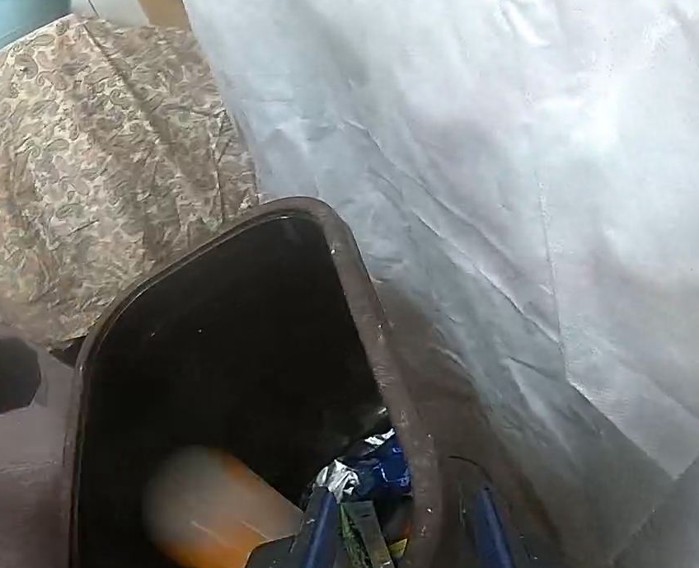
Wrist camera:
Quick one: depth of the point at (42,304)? About 76.3 centimetres.
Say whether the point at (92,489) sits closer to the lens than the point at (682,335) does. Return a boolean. False
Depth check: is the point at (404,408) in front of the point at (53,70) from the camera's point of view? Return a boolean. True
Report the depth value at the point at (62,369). About 42.3 centimetres.
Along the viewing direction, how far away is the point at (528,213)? About 16.4 centimetres.
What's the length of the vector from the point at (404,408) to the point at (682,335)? About 10.7 centimetres.
